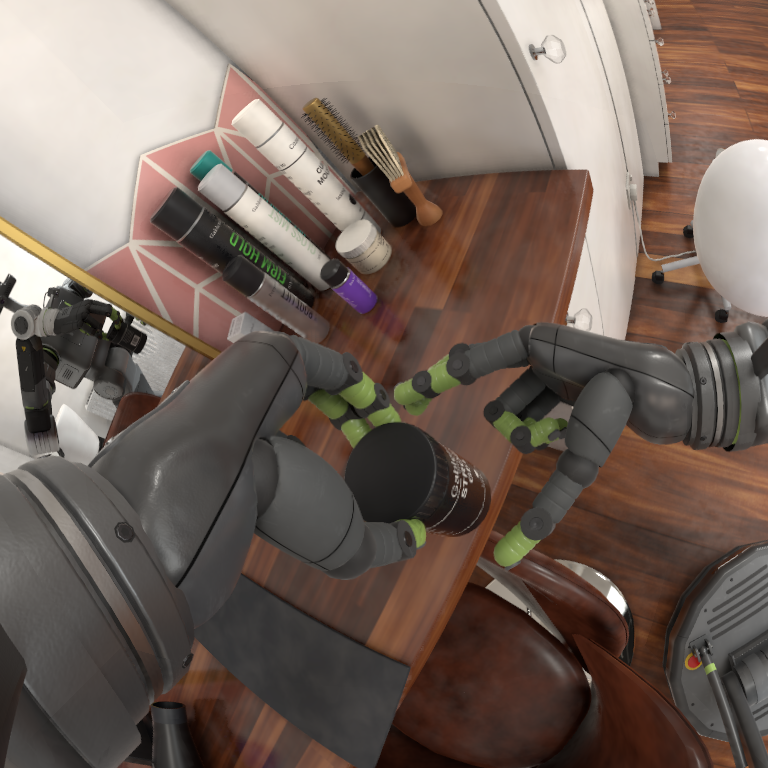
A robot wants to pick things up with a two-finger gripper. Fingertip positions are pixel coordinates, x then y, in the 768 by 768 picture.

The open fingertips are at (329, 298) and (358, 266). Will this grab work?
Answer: Yes

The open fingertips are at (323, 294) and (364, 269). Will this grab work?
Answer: Yes

